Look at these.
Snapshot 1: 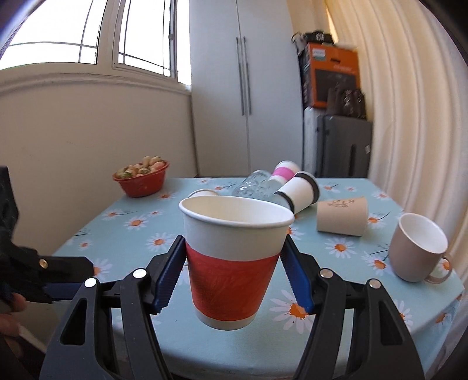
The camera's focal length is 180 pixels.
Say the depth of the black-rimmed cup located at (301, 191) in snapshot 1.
Roughly 32.5 cm.
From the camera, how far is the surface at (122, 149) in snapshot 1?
Roughly 79.2 cm.
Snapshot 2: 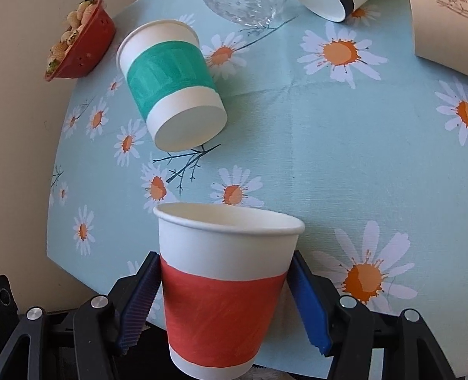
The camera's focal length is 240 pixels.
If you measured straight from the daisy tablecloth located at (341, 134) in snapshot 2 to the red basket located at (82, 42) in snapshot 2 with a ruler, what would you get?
Roughly 39.2 cm.
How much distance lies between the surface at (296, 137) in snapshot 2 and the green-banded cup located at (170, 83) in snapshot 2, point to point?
Roughly 8.9 cm.
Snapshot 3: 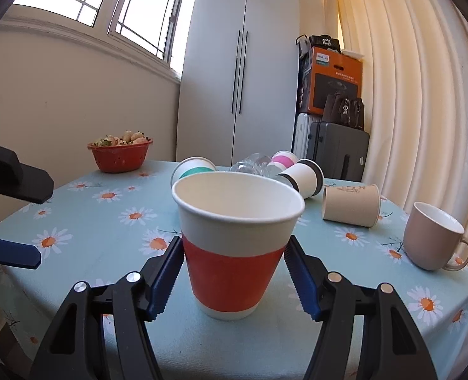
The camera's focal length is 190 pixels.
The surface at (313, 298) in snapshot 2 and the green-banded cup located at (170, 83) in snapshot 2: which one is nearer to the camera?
The surface at (313, 298) in snapshot 2.
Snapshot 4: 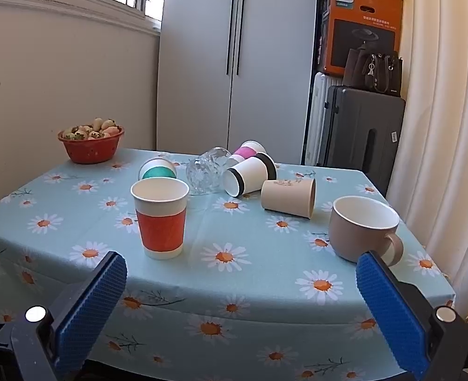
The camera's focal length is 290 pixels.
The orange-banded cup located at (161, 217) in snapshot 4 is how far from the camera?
Roughly 33.5 cm.
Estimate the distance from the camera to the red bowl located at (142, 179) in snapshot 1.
Roughly 44.5 cm.
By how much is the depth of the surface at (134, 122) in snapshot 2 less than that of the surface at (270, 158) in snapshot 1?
139.9 cm.
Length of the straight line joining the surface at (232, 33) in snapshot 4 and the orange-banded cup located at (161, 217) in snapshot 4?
Roughly 165.4 cm.
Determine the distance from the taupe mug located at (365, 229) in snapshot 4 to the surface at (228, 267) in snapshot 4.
Roughly 18.3 cm.
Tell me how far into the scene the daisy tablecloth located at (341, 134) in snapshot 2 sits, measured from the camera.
Roughly 13.7 cm.
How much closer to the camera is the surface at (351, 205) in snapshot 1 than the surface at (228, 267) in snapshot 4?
11.8 cm.
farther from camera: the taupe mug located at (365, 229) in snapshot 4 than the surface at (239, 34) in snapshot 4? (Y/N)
N.
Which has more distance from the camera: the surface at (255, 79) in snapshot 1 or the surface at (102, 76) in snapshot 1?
The surface at (255, 79) in snapshot 1.
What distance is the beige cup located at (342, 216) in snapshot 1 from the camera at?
Roughly 24.9 cm.
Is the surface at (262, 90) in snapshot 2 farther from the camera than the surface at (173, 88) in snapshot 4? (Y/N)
N.
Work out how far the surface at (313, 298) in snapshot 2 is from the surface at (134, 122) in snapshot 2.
Roughly 23.9 cm.
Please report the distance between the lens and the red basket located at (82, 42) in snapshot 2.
Roughly 26.8 cm.
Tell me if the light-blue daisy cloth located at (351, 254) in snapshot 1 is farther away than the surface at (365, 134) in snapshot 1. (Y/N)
N.
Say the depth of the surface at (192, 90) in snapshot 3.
Roughly 149.4 cm.
